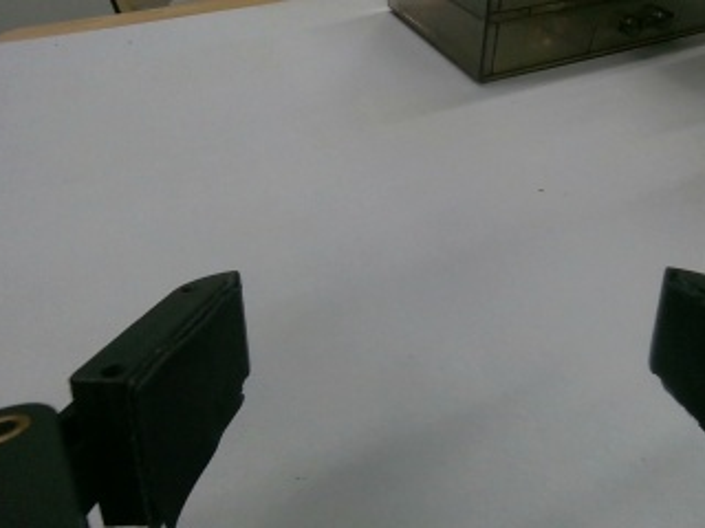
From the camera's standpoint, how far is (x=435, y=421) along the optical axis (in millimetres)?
140

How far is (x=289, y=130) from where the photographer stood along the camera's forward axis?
9.91 inches

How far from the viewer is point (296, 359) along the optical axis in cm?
15.9

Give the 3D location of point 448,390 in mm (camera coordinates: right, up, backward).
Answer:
(30, -39, -146)

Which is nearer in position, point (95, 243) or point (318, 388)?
point (318, 388)

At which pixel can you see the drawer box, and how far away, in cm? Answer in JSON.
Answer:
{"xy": [547, 34], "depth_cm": 26.6}

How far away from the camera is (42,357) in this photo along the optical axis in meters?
0.167

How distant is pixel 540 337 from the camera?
0.156m

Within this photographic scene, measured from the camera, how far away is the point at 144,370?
65 millimetres

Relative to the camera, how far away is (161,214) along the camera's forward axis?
21.3cm

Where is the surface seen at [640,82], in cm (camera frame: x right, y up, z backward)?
(17.0, 10.8, -26.7)

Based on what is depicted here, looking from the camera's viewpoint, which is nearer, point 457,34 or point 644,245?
point 644,245

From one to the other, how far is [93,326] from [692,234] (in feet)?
0.759

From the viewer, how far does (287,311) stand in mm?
173

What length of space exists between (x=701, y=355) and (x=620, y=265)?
110 mm

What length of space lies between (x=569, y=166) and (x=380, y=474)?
165 millimetres

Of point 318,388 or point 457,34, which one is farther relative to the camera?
point 457,34

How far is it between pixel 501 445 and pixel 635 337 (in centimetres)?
6.3
